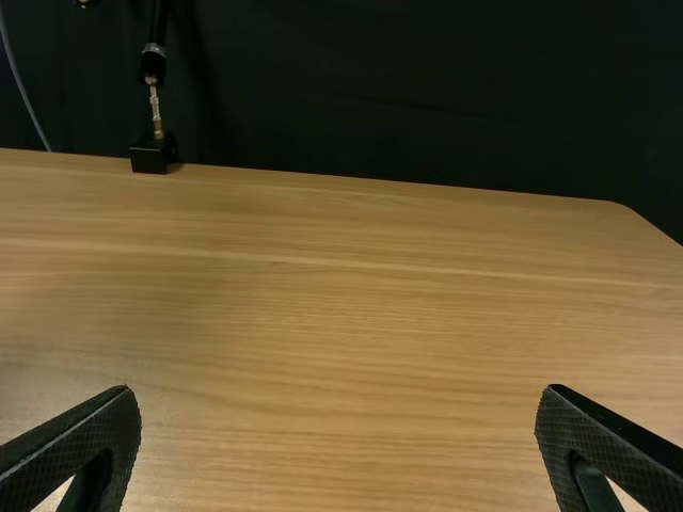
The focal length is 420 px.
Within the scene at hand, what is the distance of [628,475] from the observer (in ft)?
0.214

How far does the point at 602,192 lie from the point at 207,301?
67.1cm

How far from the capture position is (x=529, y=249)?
484 mm

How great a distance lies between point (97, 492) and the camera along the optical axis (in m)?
0.081

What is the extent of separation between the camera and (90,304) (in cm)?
33.7

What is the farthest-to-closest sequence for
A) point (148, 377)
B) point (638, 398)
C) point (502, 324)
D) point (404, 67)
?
point (404, 67), point (502, 324), point (638, 398), point (148, 377)

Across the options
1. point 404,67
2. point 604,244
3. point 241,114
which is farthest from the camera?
point 241,114

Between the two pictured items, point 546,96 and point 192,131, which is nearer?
point 546,96

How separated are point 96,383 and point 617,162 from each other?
2.527 feet

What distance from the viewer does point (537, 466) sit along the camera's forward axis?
252 mm

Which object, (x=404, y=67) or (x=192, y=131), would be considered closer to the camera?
(x=404, y=67)

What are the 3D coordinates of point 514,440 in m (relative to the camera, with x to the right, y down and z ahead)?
(0.117, 0.118, 0.266)

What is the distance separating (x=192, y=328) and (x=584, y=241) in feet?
1.539

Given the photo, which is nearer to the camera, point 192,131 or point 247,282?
point 247,282

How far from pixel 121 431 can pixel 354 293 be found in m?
0.300

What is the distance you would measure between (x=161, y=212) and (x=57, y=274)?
0.138 metres

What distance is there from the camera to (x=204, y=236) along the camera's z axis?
1.448 ft

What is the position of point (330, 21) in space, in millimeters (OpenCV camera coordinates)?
(-6, -341, 592)

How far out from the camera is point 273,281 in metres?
0.386

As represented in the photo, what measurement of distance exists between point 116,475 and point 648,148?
0.815m

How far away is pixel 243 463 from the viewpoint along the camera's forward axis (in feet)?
0.780

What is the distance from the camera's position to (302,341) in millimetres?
324

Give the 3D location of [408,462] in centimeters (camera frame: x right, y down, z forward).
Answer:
(4.4, 12.3, 24.8)
